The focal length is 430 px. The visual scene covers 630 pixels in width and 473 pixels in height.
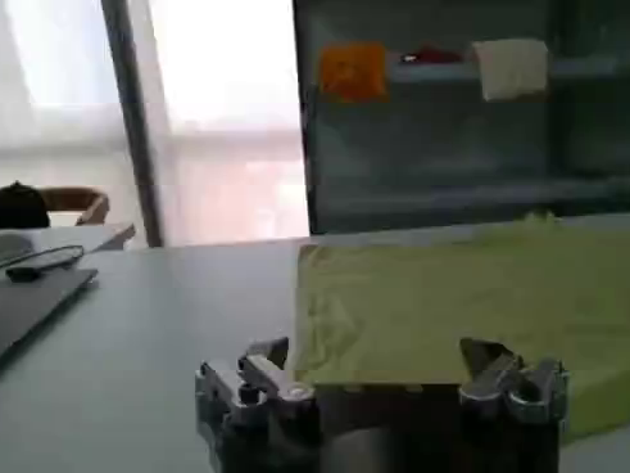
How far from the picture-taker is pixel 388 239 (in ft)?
2.141

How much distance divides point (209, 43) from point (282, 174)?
0.570 m

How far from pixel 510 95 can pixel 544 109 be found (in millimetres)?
480

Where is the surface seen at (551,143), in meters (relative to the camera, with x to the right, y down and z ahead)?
(0.895, -0.353, 1.534)

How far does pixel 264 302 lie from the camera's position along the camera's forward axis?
1.534 ft

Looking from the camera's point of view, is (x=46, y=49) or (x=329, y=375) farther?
(x=46, y=49)

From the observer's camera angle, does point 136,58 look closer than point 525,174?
No

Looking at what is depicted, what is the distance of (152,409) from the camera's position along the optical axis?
0.309m

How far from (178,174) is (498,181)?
1.263m

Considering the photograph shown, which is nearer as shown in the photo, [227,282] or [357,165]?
[227,282]

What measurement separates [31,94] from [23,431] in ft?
6.088

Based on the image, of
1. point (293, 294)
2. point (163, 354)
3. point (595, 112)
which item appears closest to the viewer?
point (163, 354)

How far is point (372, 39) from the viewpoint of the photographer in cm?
147.9

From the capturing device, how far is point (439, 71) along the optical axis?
1.159 meters

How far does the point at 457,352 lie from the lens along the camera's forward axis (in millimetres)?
336

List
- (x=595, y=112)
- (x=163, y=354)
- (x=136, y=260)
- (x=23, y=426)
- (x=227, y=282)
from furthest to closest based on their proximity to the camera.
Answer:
1. (x=595, y=112)
2. (x=136, y=260)
3. (x=227, y=282)
4. (x=163, y=354)
5. (x=23, y=426)

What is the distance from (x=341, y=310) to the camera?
16.93 inches

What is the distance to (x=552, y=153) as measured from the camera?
1.538 meters

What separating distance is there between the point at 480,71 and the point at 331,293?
3.135ft

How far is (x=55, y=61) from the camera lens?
1727 millimetres

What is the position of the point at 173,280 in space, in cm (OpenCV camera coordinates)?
(-17.9, 5.7, 55.7)

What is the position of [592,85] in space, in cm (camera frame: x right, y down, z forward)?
(96.8, -52.8, 139.9)

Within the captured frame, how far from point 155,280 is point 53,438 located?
0.933ft
